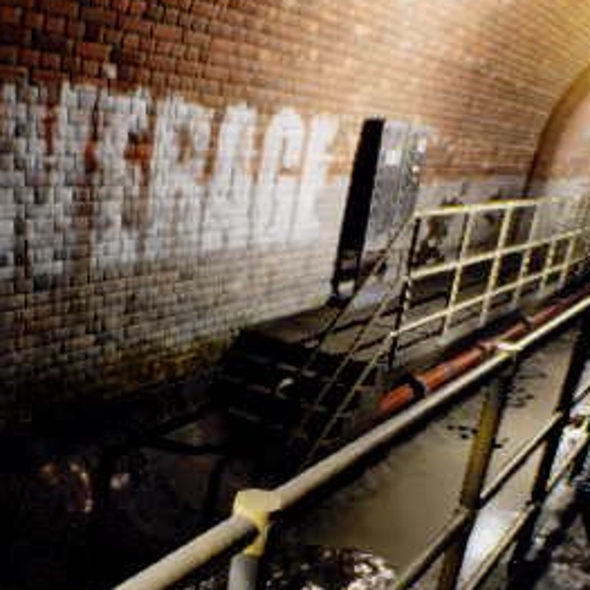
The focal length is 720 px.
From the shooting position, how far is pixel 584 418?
26.6ft

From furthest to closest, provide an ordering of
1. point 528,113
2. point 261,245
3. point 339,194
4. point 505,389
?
1. point 528,113
2. point 339,194
3. point 261,245
4. point 505,389

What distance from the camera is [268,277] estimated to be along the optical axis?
7055 millimetres

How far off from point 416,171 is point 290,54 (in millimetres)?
2738

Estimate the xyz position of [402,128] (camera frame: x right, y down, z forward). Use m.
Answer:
(1.06, -1.63, 8.18)

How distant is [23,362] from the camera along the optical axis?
4587 millimetres

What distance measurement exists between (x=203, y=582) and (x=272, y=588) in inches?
17.5

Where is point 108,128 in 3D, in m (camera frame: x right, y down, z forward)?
(-1.24, -1.04, 4.88)

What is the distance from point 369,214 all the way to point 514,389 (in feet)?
9.96

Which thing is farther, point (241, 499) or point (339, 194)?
point (339, 194)

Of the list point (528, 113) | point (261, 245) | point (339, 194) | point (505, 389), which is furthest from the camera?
point (528, 113)

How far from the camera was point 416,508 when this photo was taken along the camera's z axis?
5.81m

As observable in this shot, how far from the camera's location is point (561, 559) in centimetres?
339

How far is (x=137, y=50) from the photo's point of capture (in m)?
4.91

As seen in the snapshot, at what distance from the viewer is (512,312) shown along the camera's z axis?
9959 mm

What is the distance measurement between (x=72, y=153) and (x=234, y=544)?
4141 mm

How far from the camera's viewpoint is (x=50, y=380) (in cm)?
482

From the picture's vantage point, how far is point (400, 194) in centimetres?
852

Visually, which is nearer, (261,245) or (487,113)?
(261,245)

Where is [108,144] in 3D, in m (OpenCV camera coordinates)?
(-1.25, -0.95, 4.91)

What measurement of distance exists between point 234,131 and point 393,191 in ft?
8.94

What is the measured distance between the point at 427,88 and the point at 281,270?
3.03 metres
